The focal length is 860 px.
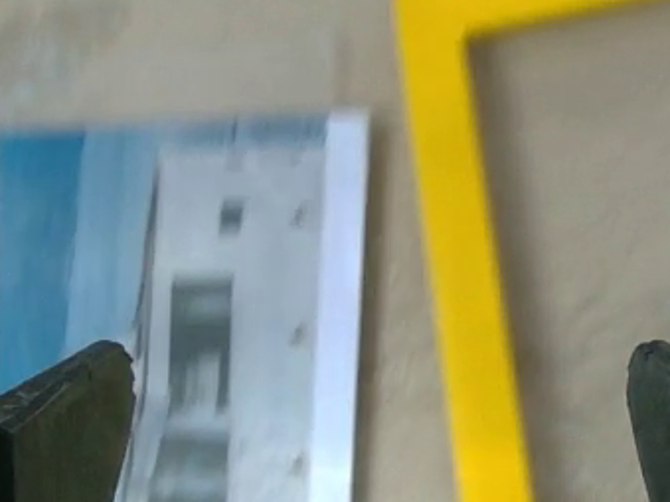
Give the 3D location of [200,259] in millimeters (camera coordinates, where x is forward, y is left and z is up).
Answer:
(299, 45, -3)

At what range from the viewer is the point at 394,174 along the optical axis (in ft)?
0.942

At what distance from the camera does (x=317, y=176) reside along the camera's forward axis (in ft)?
0.956

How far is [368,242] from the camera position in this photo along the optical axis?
286 mm

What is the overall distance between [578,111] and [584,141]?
1.0 centimetres

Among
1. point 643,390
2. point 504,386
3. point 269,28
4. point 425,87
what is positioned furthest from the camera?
point 269,28

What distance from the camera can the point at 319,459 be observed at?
0.895ft

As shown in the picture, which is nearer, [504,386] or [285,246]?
[504,386]

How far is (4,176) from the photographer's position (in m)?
0.329

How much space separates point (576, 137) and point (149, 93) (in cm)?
15.4

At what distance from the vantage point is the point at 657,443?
0.132 metres

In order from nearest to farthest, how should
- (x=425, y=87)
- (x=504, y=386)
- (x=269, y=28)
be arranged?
1. (x=504, y=386)
2. (x=425, y=87)
3. (x=269, y=28)

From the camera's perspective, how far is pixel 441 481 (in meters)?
0.265

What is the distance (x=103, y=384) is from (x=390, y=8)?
20.1 centimetres

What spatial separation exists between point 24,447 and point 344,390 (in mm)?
174

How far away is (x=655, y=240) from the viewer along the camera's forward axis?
0.259m

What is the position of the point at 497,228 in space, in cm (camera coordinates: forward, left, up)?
(27.4, -5.2, 0.7)

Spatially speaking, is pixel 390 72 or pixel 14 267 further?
pixel 14 267

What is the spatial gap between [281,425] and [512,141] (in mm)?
119

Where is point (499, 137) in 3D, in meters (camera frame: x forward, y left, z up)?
(0.279, -0.054, 0.037)

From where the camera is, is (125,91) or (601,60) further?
(125,91)

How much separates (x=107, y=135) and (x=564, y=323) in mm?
176

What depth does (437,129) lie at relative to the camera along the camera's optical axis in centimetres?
27.5
